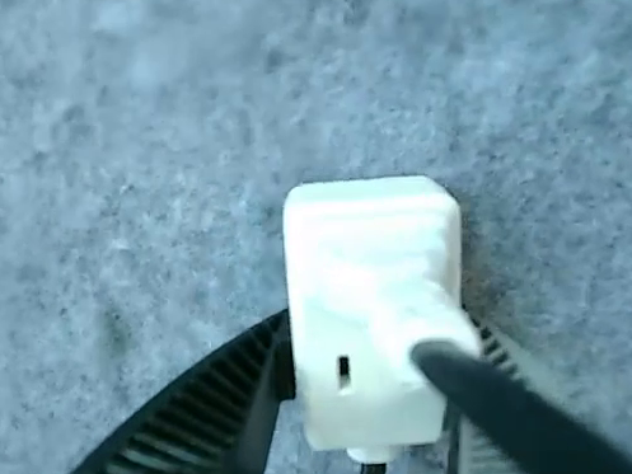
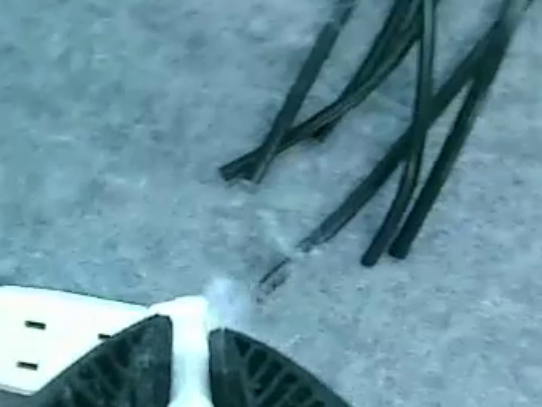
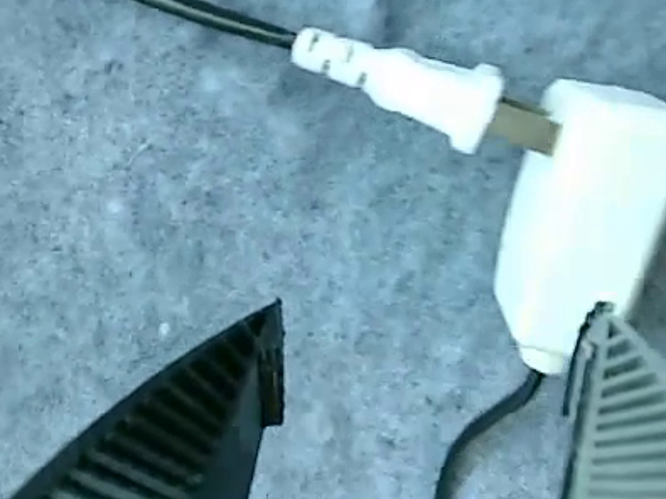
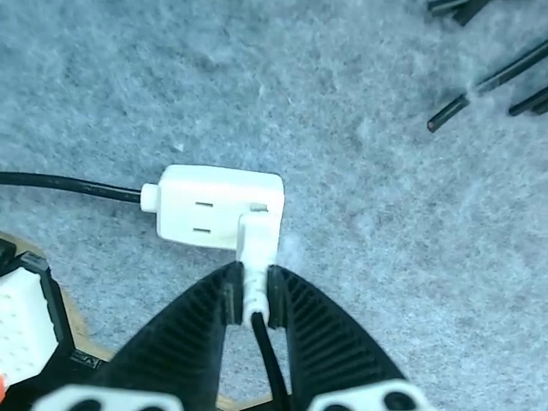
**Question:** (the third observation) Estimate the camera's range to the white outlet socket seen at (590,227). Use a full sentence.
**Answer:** Seen from the camera, the white outlet socket seen at (590,227) lies at a depth of 13.2 cm.

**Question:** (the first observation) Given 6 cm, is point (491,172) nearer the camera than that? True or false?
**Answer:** False.

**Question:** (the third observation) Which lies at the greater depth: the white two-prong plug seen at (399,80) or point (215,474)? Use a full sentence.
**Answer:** Of the white two-prong plug seen at (399,80) and point (215,474), the one with the larger depth is the white two-prong plug seen at (399,80).

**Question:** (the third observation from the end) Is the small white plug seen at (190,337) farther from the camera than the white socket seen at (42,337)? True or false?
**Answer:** False.

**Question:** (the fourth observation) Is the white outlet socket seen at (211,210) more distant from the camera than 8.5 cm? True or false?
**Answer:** True.

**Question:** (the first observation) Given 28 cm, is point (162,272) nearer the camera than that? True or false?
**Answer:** True.

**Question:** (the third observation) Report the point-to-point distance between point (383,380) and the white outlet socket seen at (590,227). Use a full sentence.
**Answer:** distance from point (383,380) to the white outlet socket seen at (590,227) is roughly 6.8 cm

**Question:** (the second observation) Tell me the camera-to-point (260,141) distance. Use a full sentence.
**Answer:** The distance between the lens and point (260,141) is 22.9 cm.

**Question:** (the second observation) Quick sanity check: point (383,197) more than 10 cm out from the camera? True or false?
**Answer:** True.

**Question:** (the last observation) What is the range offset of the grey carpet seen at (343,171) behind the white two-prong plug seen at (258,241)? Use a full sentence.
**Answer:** The extra depth of the grey carpet seen at (343,171) over the white two-prong plug seen at (258,241) is 3.2 cm.

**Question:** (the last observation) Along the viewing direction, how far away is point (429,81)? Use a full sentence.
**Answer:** Seen from the camera, point (429,81) lies at a depth of 14.9 cm.

